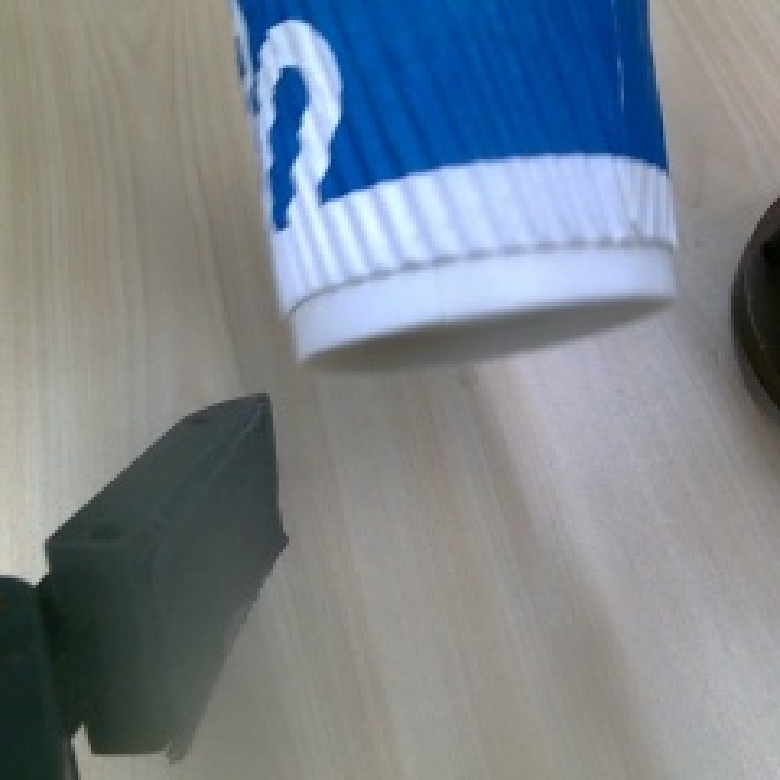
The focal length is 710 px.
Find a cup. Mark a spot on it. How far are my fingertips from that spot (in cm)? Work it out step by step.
Where the fingertips would meet: pixel (538, 430), depth ≈ 11.2 cm
Cup: pixel (456, 118), depth ≈ 8.1 cm
Forward = object depth - fingertip depth = 8.1 - 11.2 = -3.1 cm
Right of the fingertips ≈ -1.2 cm
Down from the fingertips ≈ -3.8 cm
Straight-line distance = sqrt(forward^2 + right^2 + down^2) = sqrt((-3.1)^2 + (-1.2)^2 + (-3.8)^2) = 5.0 cm
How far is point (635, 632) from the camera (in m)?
0.17
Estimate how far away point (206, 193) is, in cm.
23.4
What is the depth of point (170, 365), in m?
0.21
